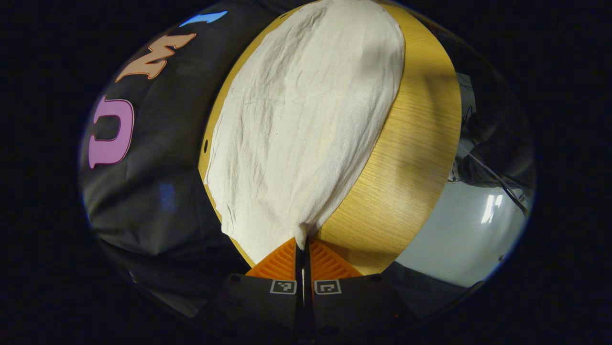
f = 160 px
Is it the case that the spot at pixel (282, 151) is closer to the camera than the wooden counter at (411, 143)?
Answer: no
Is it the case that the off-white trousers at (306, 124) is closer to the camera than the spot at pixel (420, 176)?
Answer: no
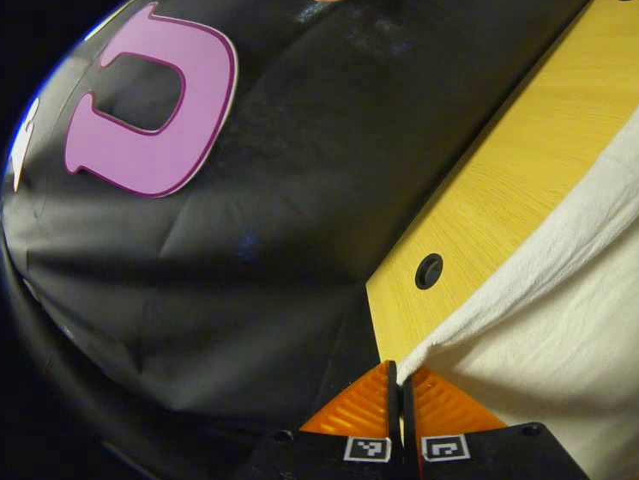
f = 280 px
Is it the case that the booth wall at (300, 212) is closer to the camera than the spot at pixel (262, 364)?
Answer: yes
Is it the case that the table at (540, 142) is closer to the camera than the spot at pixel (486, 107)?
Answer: yes
